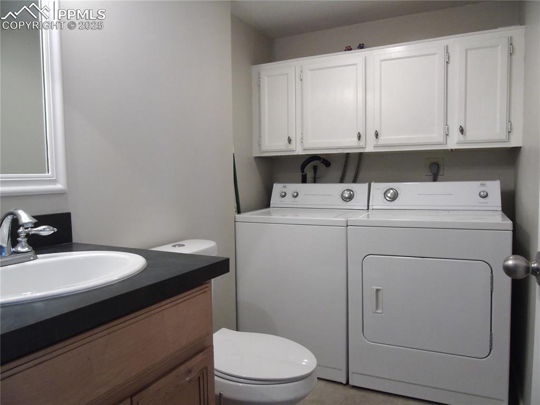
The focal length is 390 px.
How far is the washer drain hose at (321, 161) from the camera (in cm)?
280.5
